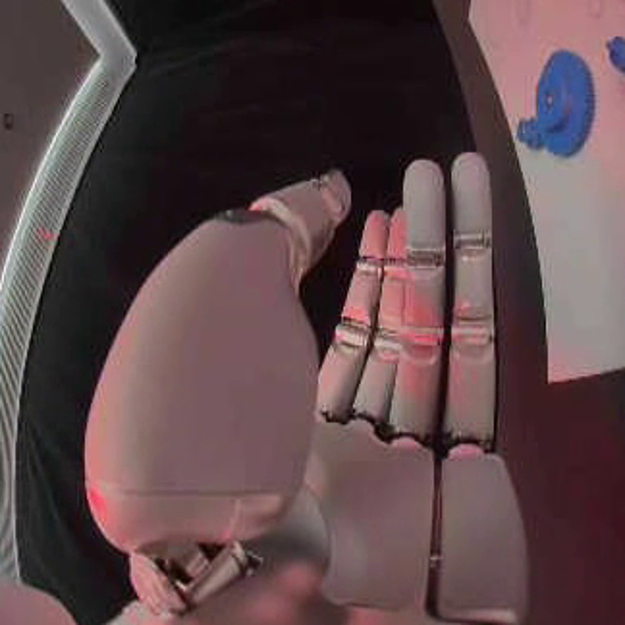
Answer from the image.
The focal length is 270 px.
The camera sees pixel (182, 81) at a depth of 33.7 inches.
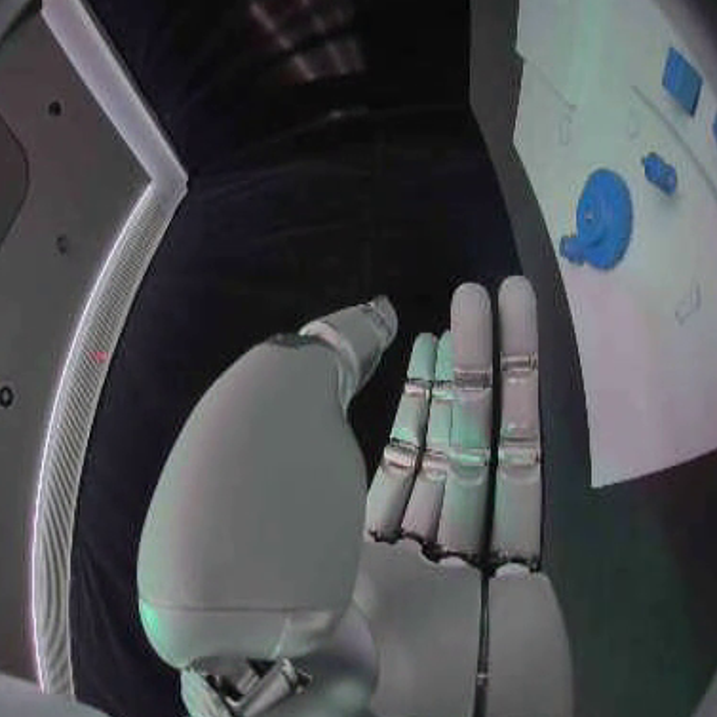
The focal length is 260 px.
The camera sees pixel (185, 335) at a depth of 31.7 inches.
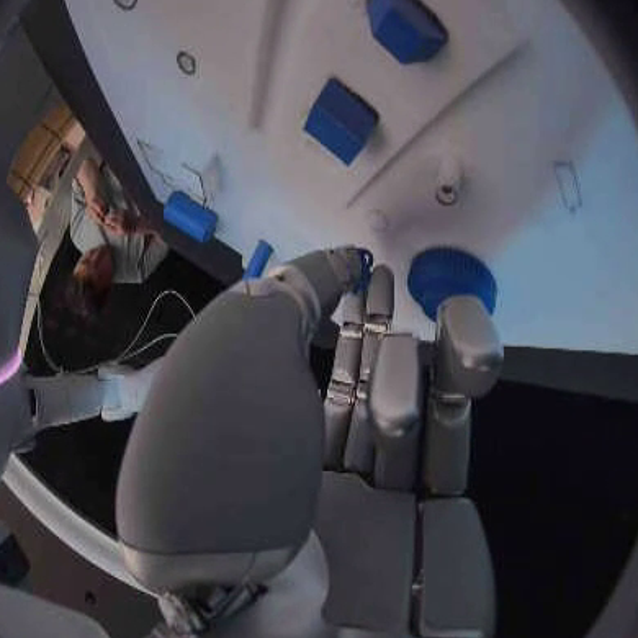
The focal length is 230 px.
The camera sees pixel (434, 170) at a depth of 3.4 inches.
